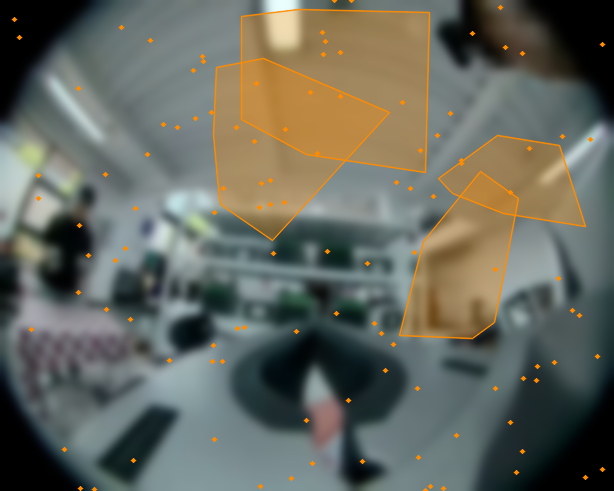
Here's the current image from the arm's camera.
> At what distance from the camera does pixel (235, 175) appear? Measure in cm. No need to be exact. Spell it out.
One hundred eighty-two centimetres
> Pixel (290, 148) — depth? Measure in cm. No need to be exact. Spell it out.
One hundred fifty-four centimetres
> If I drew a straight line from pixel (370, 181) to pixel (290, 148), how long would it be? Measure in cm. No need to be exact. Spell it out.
One hundred eleven centimetres
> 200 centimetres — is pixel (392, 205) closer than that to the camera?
Yes
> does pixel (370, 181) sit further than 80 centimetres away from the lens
Yes
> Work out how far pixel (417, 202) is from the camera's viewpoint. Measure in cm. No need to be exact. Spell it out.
One hundred seventy-four centimetres
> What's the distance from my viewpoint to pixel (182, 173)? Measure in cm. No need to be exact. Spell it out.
One hundred eighty-four centimetres
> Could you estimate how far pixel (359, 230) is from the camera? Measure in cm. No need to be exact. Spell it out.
One hundred twenty-two centimetres
